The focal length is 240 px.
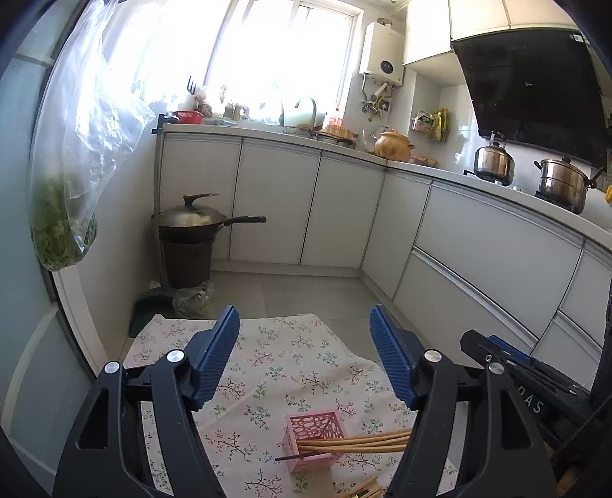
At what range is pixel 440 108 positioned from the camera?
137.9 centimetres

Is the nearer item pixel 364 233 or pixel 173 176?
pixel 173 176

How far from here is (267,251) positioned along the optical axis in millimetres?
1292

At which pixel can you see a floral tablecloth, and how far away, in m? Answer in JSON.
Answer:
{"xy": [275, 363], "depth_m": 0.465}

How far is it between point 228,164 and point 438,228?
1.003m

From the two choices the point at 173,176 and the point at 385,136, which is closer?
the point at 173,176

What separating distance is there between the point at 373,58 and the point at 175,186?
1635mm

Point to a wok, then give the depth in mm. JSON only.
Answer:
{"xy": [191, 220], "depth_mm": 831}

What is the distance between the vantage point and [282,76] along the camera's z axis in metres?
1.456

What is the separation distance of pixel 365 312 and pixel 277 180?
0.820 m

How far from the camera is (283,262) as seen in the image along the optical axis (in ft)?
4.430

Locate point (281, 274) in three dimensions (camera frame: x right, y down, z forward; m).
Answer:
(-0.149, 0.141, 1.387)

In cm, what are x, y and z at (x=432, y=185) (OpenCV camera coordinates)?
(56.3, -28.9, 91.7)

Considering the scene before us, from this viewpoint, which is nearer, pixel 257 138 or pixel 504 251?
pixel 504 251

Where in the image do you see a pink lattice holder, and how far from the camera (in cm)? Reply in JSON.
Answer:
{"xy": [314, 433], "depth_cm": 29.4}

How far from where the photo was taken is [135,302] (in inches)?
30.52

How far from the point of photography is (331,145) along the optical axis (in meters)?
1.123

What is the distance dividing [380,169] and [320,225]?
477 mm

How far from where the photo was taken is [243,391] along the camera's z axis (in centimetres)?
37.9

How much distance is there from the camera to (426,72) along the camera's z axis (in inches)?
46.78
